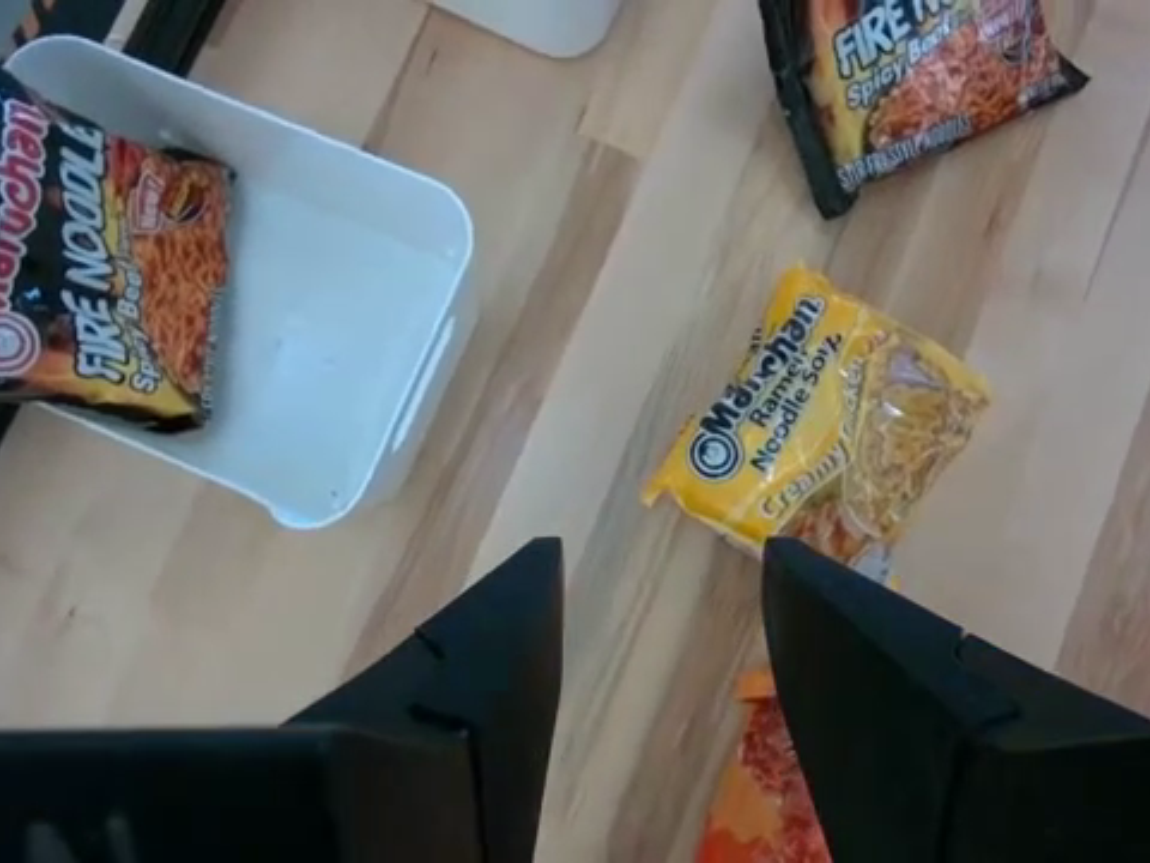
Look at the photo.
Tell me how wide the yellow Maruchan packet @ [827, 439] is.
9.3 cm
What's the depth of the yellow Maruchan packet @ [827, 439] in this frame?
32.5 cm
